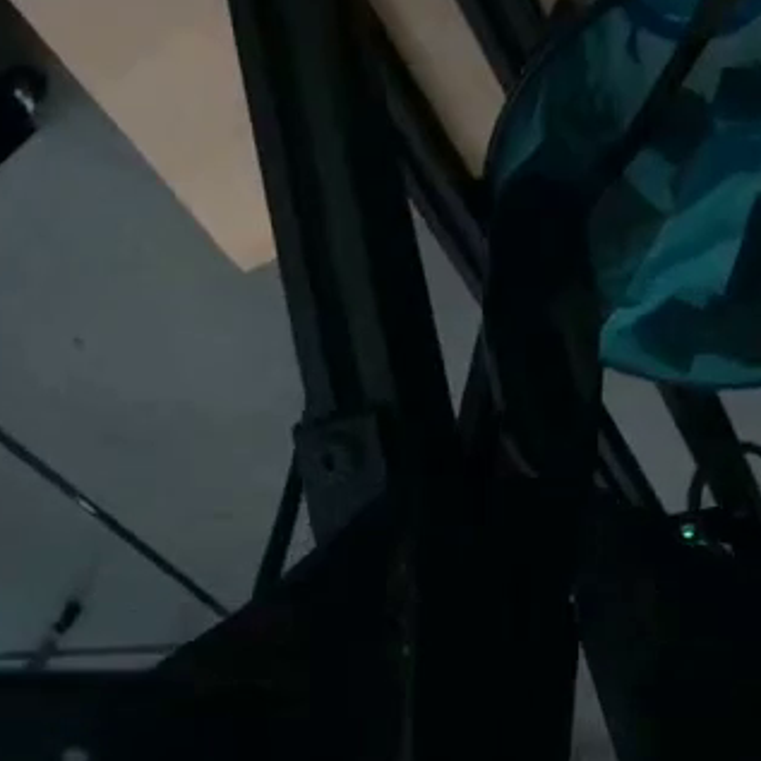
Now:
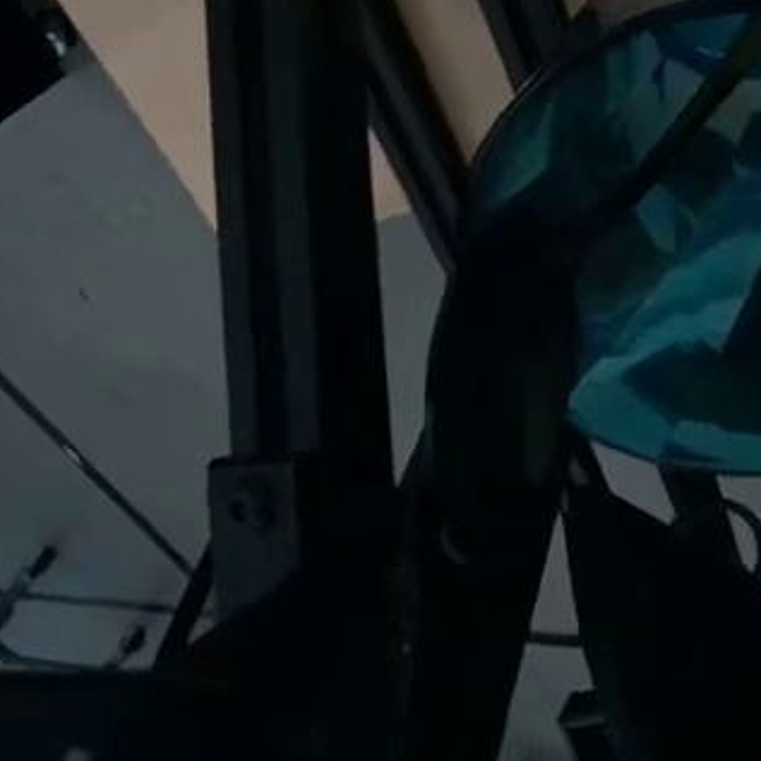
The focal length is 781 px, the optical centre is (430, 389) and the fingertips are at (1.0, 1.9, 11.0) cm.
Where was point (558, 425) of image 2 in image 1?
[594, 362]
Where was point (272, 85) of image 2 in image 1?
[308, 92]
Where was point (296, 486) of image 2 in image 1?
[378, 432]
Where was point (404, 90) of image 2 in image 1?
[401, 103]
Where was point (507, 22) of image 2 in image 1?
[489, 25]
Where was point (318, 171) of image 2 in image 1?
[359, 165]
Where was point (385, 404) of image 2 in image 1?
[438, 355]
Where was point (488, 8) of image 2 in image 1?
[469, 11]
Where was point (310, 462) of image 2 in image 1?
[383, 411]
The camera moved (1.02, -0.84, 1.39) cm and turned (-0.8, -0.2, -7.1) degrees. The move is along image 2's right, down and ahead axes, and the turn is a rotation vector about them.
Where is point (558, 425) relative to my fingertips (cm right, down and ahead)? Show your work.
Same point in image 1: (594, 362)
Lens distortion: small
Without the rotation = (594, 362) rotated by (0.8, 0.2, 7.1) degrees = (600, 372)
Parallax in y = 372 - 425 = -53 px
Pixels from centre = 372 - 389 = -17 px
Depth = (focal length * move down - pixels from centre * move ahead) / parallax = (781 * (-0.84) - (-17) * 1.39) / (-53) = (-656.04 - (-23.63)) / (-53) = -632.41 / (-53) = 11.9 cm
Right of the camera = (x - centre x) * depth / focal length = (558 - 430) * 11.9 / 781 = 2.0 cm
Down from the camera = (y - centre y) * depth / focal length = (425 - 389) * 11.9 / 781 = 0.5 cm
Offset = (right, down, depth) - fingertips = (2.0, 0.5, 11.9) - (1.0, 1.9, 11.0) = (1.0, -1.4, 0.9) cm
Would closing now pinch that exact spot? maybe
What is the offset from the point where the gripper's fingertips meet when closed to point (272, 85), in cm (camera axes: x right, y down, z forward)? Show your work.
Same point in image 1: (308, 92)
Lens distortion: small
Without the rotation = (308, 92) rotated by (0.8, 0.2, 7.1) degrees = (349, 67)
Parallax in x = 349 - 272 = 77 px
Pixels from centre = 349 - 430 = -81 px
Depth = (focal length * move right - pixels from centre * move ahead) / parallax = (781 * 1.02 - (-81) * 1.39) / 77 = (796.62 - (-112.59)) / 77 = 909.21 / 77 = 11.8 cm
Right of the camera = (x - centre x) * depth / focal length = (272 - 430) * 11.8 / 781 = -2.4 cm
Down from the camera = (y - centre y) * depth / focal length = (85 - 389) * 11.8 / 781 = -4.6 cm
Offset = (right, down, depth) - fingertips = (-2.4, -4.6, 11.8) - (1.0, 1.9, 11.0) = (-3.4, -6.5, 0.8) cm
Would closing now pinch that exact spot? no
